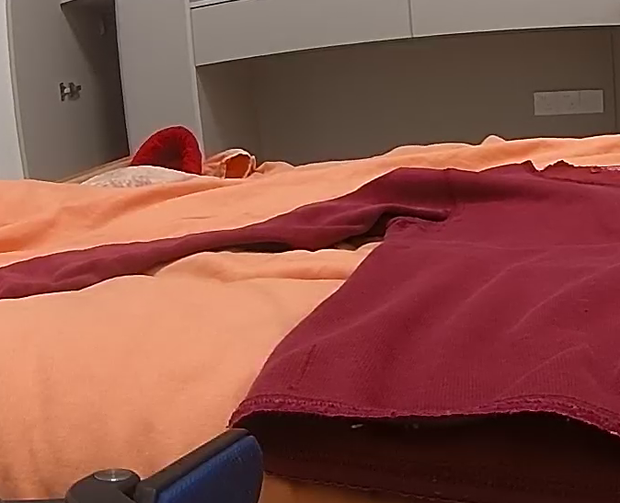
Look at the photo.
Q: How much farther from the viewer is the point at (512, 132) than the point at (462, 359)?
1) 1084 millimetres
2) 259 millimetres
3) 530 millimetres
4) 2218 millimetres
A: 4
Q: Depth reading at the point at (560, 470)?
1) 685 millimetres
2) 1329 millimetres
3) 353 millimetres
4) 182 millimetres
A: 4
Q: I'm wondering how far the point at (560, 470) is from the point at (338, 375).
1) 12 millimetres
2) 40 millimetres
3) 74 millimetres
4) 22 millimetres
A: 3
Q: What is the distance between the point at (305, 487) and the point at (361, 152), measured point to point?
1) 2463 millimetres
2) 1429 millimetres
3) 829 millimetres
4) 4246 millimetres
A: 1
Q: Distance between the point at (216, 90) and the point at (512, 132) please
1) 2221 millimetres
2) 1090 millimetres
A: 2
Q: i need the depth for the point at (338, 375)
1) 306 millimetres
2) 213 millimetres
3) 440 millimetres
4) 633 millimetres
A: 2
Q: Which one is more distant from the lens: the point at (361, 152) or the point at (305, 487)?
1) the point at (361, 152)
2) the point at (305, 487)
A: 1
